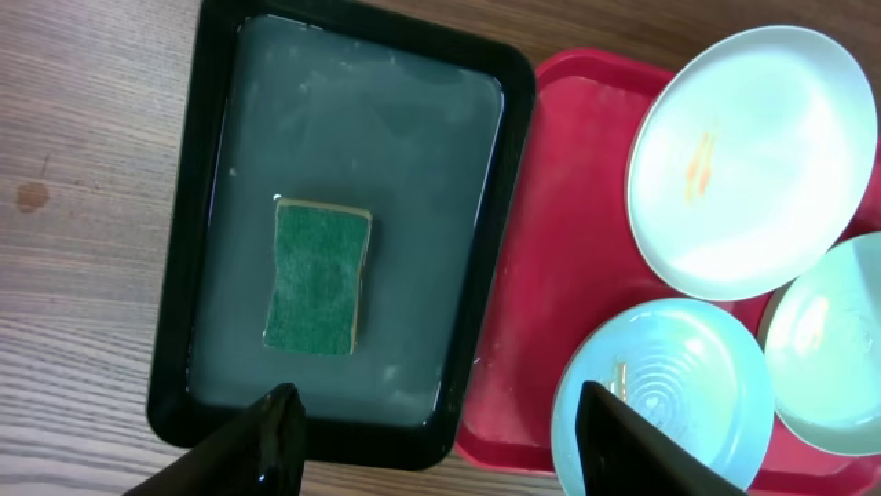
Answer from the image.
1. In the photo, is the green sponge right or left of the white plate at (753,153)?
left
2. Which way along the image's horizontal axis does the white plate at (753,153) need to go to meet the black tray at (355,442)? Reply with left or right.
left
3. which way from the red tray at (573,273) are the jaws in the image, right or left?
left
